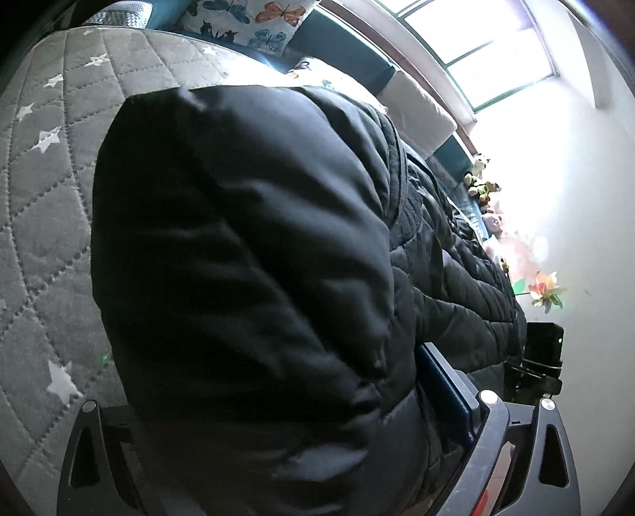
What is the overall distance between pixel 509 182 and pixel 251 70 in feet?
8.064

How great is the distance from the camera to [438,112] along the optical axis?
1.292 meters

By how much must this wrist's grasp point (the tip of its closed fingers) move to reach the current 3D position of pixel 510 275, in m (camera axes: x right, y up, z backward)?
(1.604, 0.016, -1.431)

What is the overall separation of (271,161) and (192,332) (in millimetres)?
47

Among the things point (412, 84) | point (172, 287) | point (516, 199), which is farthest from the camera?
point (516, 199)

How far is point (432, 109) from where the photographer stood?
1.272 m

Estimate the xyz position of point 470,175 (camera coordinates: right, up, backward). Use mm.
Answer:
(1432, 918, -1811)

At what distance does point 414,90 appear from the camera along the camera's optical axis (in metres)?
1.174

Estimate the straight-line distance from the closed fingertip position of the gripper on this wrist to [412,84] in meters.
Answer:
1.738

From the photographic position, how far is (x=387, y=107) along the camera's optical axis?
4.190 ft

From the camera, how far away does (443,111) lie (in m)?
1.311

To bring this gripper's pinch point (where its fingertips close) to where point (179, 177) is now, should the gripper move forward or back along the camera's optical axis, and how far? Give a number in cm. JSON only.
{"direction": "back", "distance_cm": 8.2}

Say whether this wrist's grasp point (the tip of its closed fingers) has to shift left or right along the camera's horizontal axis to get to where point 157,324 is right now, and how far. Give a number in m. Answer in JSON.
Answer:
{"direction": "left", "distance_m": 0.037}

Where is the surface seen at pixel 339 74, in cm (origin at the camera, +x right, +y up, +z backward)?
(12.1, 110.2, -101.0)

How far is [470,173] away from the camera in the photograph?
1852mm

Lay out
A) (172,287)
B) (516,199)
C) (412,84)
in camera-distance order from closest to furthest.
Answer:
1. (172,287)
2. (412,84)
3. (516,199)

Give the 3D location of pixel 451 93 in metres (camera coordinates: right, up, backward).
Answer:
(1.384, 1.872, -1.716)

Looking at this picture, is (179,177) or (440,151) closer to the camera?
(179,177)

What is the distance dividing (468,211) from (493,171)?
0.640 m

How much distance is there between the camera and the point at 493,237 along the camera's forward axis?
152.6cm

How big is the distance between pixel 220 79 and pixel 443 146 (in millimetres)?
1989

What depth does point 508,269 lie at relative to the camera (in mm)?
1585

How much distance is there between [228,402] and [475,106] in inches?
131.44

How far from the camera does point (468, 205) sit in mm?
1813

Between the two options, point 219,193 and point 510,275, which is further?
point 510,275

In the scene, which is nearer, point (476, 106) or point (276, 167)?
point (276, 167)

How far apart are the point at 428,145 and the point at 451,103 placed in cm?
108.3
